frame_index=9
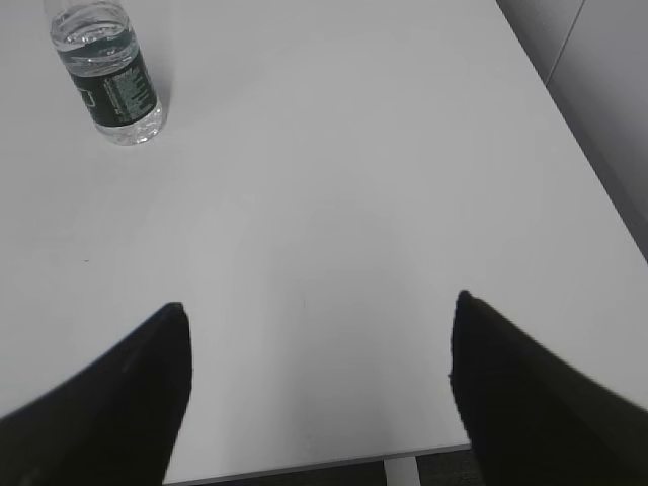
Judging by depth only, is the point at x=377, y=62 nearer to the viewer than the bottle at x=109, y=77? no
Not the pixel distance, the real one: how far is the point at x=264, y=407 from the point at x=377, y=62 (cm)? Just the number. 36.7
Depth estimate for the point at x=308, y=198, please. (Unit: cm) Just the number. 42.3
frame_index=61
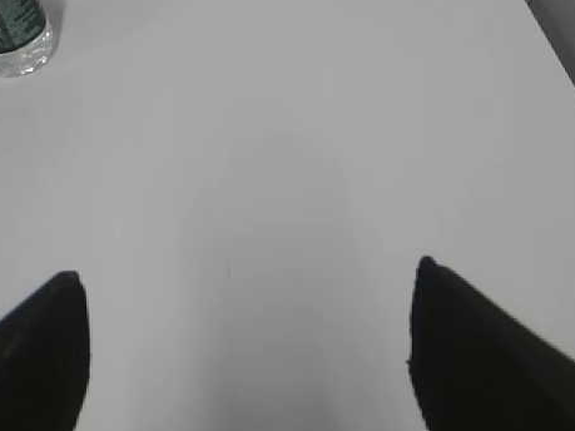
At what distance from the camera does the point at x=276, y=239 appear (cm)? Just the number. 38.0
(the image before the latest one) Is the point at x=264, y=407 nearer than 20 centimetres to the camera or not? no
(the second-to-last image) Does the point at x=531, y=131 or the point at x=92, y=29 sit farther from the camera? point at x=531, y=131
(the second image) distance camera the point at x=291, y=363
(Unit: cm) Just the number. 34.1
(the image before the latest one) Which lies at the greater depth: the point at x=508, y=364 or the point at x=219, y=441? point at x=219, y=441
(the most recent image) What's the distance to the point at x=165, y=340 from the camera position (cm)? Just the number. 34.5
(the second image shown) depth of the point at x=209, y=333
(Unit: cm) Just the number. 34.8
